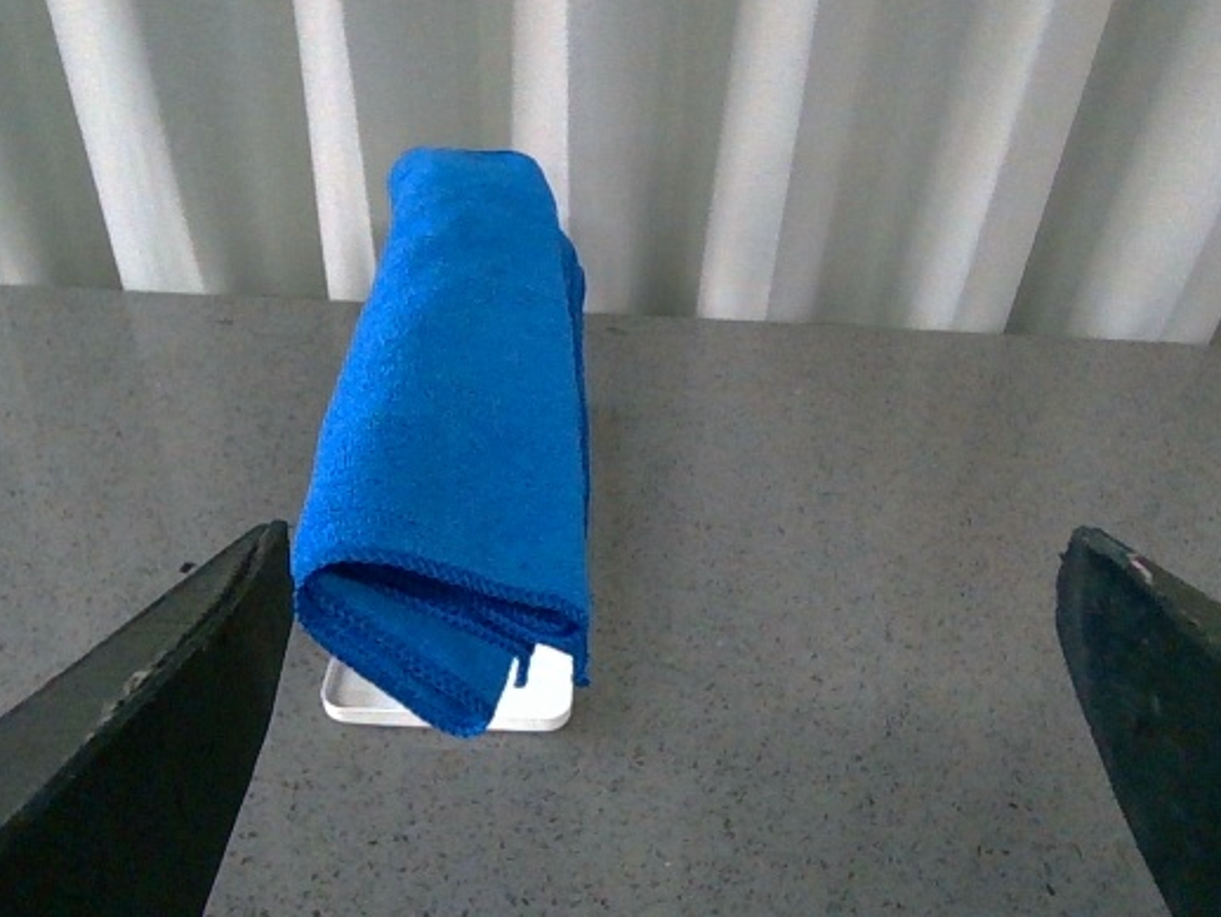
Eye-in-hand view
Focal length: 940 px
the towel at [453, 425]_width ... 9.9 centimetres
